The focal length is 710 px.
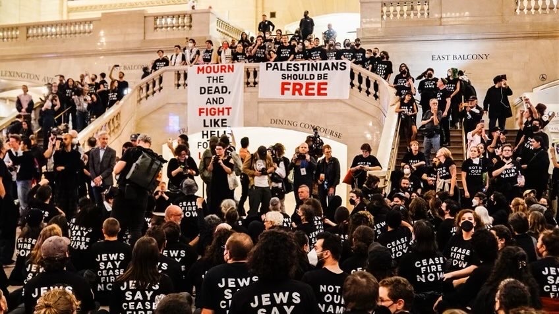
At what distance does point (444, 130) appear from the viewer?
16141 mm

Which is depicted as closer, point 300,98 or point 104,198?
point 104,198

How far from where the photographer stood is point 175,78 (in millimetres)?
21203

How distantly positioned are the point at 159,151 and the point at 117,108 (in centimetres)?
195

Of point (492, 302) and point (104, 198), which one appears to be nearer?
point (492, 302)

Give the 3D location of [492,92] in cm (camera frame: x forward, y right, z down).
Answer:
(1709, 514, -156)

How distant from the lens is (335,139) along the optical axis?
20.1 m

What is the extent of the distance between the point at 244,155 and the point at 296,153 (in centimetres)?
108

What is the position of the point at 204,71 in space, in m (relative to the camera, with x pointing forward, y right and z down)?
(20.11, -2.14, -2.43)

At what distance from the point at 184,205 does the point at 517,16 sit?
16861mm

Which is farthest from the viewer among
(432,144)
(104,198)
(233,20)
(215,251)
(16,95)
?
(233,20)

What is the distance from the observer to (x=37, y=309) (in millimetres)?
4086

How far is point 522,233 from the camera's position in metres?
7.04

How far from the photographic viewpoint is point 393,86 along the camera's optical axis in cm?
1817

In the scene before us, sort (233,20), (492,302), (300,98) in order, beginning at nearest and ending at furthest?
(492,302)
(300,98)
(233,20)

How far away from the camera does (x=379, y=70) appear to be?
1967 centimetres

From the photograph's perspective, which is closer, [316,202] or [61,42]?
[316,202]

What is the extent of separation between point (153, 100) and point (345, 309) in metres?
17.6

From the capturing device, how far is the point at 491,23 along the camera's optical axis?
75.1ft

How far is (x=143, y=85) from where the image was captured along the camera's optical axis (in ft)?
70.7

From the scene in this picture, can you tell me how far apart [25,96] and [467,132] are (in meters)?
12.5

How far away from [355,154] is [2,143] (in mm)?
11263

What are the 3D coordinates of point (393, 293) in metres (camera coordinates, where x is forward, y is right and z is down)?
(4.63, 0.74, 0.89)
